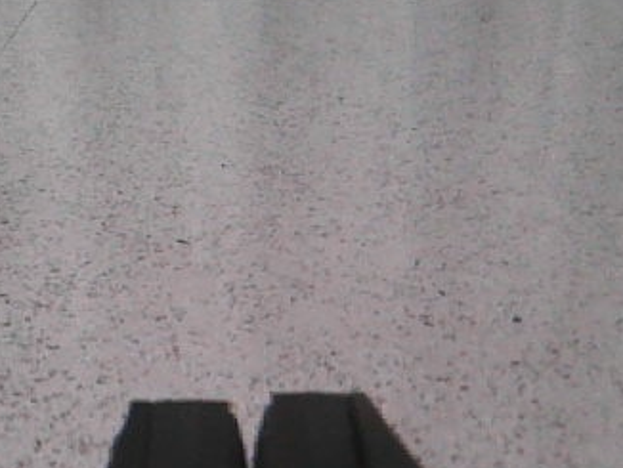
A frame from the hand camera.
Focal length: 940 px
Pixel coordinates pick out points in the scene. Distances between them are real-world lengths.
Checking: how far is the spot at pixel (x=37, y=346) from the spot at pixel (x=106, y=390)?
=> Looks like 0.034 meters.
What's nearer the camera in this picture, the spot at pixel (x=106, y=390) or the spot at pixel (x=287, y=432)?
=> I'd say the spot at pixel (x=287, y=432).
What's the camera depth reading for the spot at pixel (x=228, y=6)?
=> I'd estimate 0.648 meters.
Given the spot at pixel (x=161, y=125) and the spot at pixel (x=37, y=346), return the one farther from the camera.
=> The spot at pixel (x=161, y=125) is deeper.
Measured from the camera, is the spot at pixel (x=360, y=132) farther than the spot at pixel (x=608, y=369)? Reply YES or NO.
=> YES.
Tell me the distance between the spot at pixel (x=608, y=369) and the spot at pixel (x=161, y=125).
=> The distance is about 0.251 meters.
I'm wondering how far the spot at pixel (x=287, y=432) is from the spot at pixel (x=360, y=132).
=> ~0.361 meters
